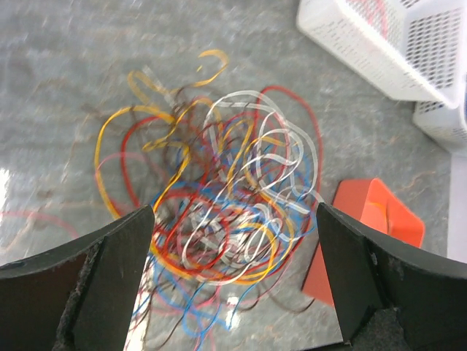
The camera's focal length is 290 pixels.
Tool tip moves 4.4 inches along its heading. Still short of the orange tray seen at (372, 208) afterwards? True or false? True.
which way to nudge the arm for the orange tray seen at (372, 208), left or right right
